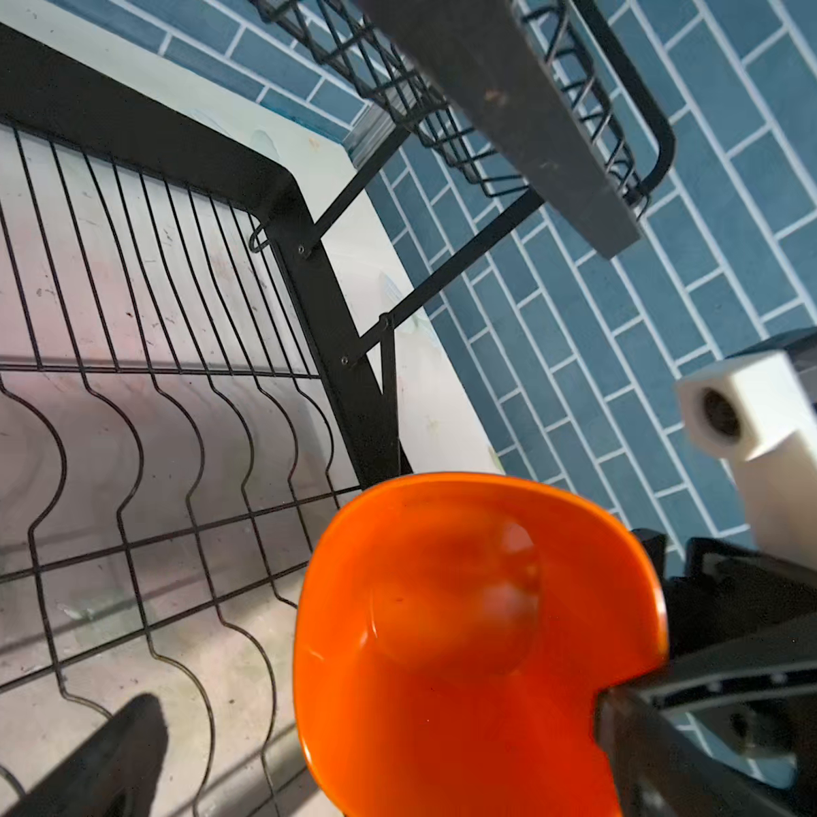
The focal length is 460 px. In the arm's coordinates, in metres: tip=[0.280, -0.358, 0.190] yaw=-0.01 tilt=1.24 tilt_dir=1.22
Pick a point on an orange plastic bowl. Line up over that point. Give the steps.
Orange plastic bowl: at (485, 600)
Going straight down, the gripper lands at: (87, 767)
Offset right in the image ≈ 0.083 m
Offset up in the image ≈ 0.047 m
Image right, in the arm's axes = (cos(yaw), sin(yaw)) = (cos(-0.01), sin(-0.01)) = (1.000, -0.010)
Image up, in the arm's axes = (-sin(yaw), cos(yaw)) = (0.010, 1.000)
Move = offset right × image right + offset up × image up = 0.083 × (1.000, -0.010) + 0.047 × (0.010, 1.000) = (0.083, 0.046) m
Goal = tip + move = (0.280, -0.358) + (0.083, 0.046) = (0.363, -0.312) m
Distance to move = √(0.083² + 0.046²) = 0.095 m
Lined up to begin with (within 0.02 m)? 0.095 ≥ 0.02, so no
